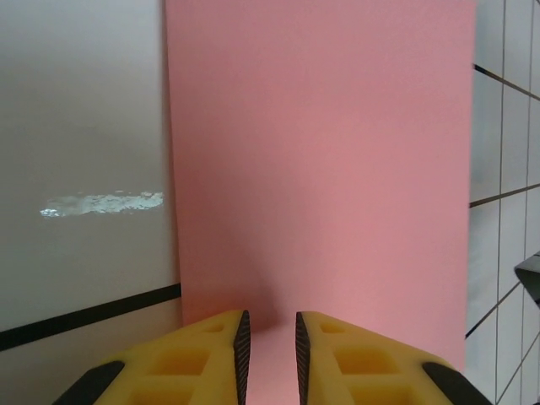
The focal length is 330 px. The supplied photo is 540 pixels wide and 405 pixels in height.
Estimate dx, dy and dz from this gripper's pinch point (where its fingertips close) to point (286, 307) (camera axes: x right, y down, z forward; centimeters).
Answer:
(0.5, 0.3, 2.6)

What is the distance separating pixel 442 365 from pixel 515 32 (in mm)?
366

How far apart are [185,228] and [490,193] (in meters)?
0.280

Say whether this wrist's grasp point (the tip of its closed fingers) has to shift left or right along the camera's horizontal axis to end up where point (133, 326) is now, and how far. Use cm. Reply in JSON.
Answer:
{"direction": "left", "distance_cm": 3.6}

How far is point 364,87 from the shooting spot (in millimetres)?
143

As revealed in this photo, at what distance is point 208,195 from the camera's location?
9.8 centimetres

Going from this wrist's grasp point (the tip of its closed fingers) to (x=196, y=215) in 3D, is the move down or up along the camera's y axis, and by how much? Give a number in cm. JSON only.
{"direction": "up", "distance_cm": 3.1}

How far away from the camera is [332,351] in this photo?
0.070 metres

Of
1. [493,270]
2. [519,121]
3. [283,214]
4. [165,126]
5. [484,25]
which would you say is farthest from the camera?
[519,121]

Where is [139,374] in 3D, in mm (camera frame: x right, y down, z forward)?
(-24, 31, 61)

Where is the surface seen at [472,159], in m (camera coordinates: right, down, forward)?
(0.150, -0.033, 0.244)

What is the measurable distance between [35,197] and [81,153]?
0.044 ft

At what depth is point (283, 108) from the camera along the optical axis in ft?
0.377

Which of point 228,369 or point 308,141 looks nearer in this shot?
point 228,369

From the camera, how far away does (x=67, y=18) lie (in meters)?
0.073

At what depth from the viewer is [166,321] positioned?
0.300 feet

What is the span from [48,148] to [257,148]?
5.8 cm

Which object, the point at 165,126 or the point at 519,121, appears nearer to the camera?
the point at 165,126

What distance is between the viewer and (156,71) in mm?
86

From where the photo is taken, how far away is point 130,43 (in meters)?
0.082

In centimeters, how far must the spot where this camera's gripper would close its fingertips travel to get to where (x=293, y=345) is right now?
3.5

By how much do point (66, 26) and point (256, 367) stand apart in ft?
0.360

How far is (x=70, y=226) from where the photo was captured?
7.5 cm

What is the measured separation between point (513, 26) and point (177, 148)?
0.354m

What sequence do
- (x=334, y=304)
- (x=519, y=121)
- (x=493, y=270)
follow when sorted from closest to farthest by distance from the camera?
(x=334, y=304)
(x=493, y=270)
(x=519, y=121)

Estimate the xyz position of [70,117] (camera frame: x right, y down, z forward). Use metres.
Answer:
(-0.044, -0.019, 0.074)

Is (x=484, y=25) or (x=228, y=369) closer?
(x=228, y=369)
